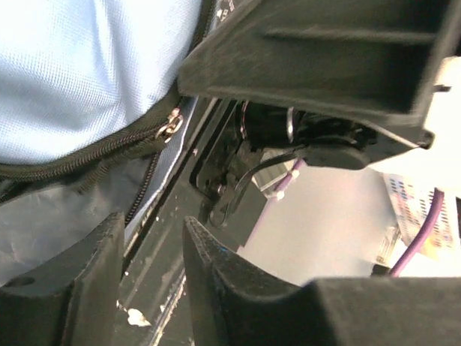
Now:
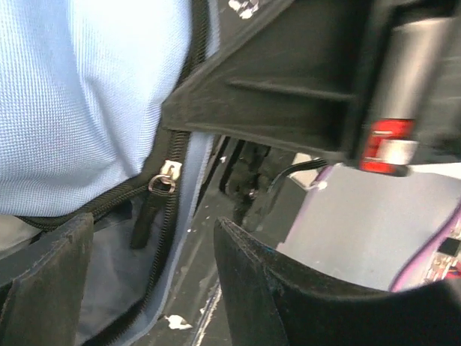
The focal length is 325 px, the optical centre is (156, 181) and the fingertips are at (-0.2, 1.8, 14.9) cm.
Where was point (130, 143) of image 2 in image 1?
[140, 87]
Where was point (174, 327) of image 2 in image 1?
[132, 323]
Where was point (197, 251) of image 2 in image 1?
[163, 242]
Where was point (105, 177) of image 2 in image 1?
[104, 119]
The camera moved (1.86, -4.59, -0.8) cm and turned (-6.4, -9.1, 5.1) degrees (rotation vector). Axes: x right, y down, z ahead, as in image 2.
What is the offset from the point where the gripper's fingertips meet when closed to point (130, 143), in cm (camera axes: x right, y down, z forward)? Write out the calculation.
Match in image 1: (140, 87)
Lens distortion: small
Without the rotation = (140, 87) rotated by (6.4, 9.1, -5.1) degrees = (182, 45)
Shift in y = 45 - 143 = -98 px
Pixels from centre = 45 - 181 = -136 px
Depth = (focal length × move down - pixels from centre × move ahead) / shift = (325 × (-4.59) - (-136) × (-0.8)) / (-98) = (-1491.75 - 108.8) / (-98) = -1600.55 / (-98) = 16.3 cm
Right of the camera = (x - centre x) × depth / focal length = (130 - 156) × 16.3 / 325 = -1.3 cm
Down from the camera = (y - centre y) × depth / focal length = (143 - 181) × 16.3 / 325 = -1.9 cm
From the fingertips = (right, down, depth) - fingertips = (-1.3, -1.9, 16.3) - (-0.2, 1.8, 14.9) = (-1.1, -3.7, 1.4) cm
If I closed now, would that point be between the fingertips? no
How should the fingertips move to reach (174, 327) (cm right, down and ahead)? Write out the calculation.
Match in image 1: (132, 323)
Lens distortion: small
Without the rotation = (132, 323) rotated by (6.4, 9.1, -5.1) degrees = (194, 281)
Shift in y = 281 - 327 = -46 px
Pixels from centre = 281 - 181 = 100 px
Depth = (focal length × move down - pixels from centre × move ahead) / shift = (325 × (-4.59) - 100 × (-0.8)) / (-46) = (-1491.75 - (-80)) / (-46) = -1411.75 / (-46) = 30.7 cm
Right of the camera = (x - centre x) × depth / focal length = (174 - 156) × 30.7 / 325 = 1.7 cm
Down from the camera = (y - centre y) × depth / focal length = (327 - 181) × 30.7 / 325 = 13.8 cm
From the fingertips = (right, down, depth) - fingertips = (1.7, 13.8, 30.7) - (-0.2, 1.8, 14.9) = (1.9, 12.0, 15.8) cm
If I closed now, would that point be between the fingertips? no
